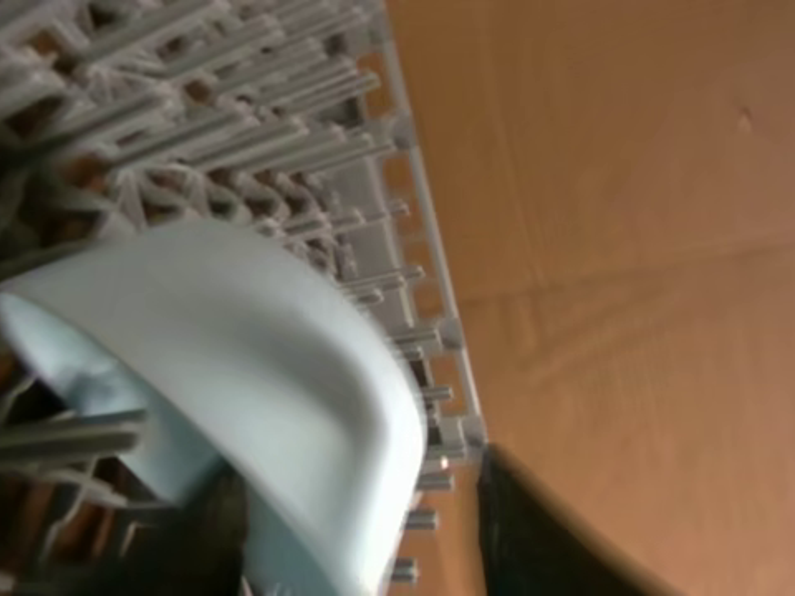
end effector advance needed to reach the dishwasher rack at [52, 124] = 178mm
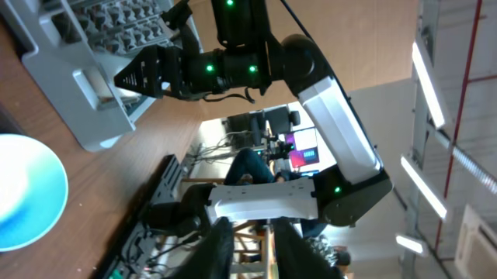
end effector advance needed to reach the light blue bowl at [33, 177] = 188mm
